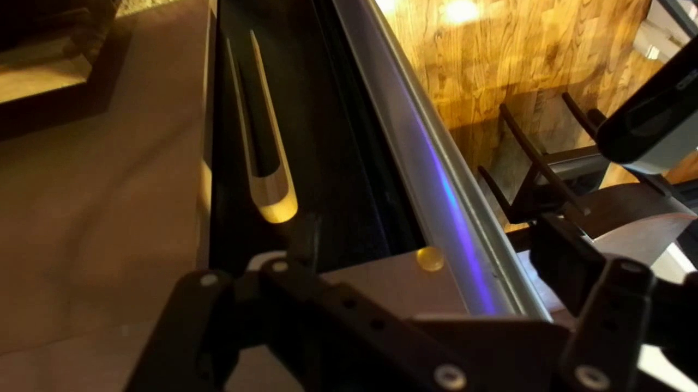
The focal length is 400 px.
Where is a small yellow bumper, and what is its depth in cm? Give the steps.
Location: (429, 259)
Opposite edges: (416, 259), (444, 259)
Size in the image = 444 − 416 = 28 px
Physical size ≈ 1.2 cm
Depth = focal length × physical size ÷ size in the image = 400 × 1.2 ÷ 28 = 17.1 cm
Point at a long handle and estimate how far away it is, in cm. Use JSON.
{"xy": [278, 201], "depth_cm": 24.5}
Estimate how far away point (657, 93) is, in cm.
19.5
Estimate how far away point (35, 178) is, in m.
0.30
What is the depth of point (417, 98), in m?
0.33
